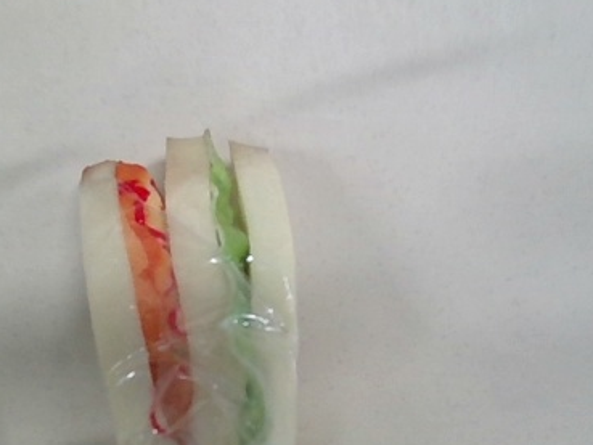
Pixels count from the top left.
Operator: What's the range from the camera to the sandwich at [187, 342]?
Robot: The depth is 11.8 centimeters.
Operator: What's the range from the camera to the tray at [521, 198]?
Robot: The depth is 20.5 centimeters.
Operator: What's the range from the camera to pixel [150, 259]?
Robot: The depth is 13.1 centimeters.
Operator: What's the range from the camera to pixel [566, 26]?
Robot: The depth is 20.2 centimeters.
Operator: What's the range from the camera to pixel [568, 13]?
Robot: The depth is 20.2 centimeters.
Operator: What's the range from the camera to pixel [571, 261]?
Robot: The depth is 20.7 centimeters.
